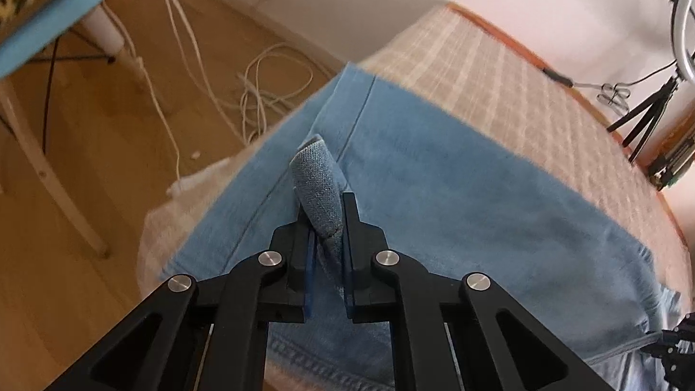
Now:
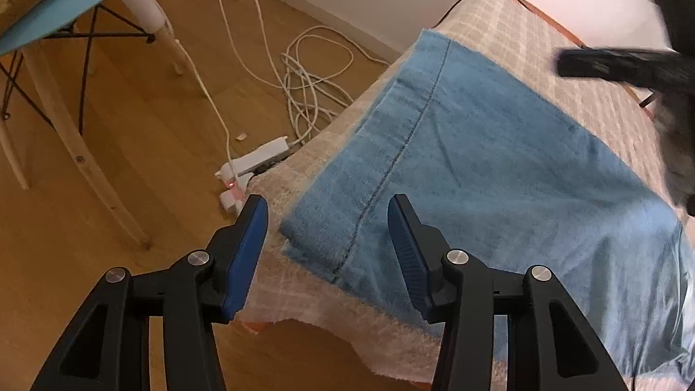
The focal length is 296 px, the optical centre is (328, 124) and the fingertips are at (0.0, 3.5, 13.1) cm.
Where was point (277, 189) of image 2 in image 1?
[165, 224]
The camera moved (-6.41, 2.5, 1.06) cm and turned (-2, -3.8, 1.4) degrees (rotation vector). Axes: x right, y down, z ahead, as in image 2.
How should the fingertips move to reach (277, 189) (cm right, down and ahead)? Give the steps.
In image 1: (165, 224)
Lens distortion: too large to triangulate
Estimated depth ≈ 16.1 cm
Right of the camera = (x − centre x) × depth ÷ focal length = (277 − 328) × 16.1 ÷ 296 = -2.8 cm
Down from the camera = (y − centre y) × depth ÷ focal length = (189 − 124) × 16.1 ÷ 296 = 3.5 cm
Offset = (right, down, depth) − fingertips = (-2.8, 3.5, 16.1) − (0.0, 3.5, 13.1) = (-2.8, 0.0, 3.0) cm
If I closed now, would that point be between the fingertips? no
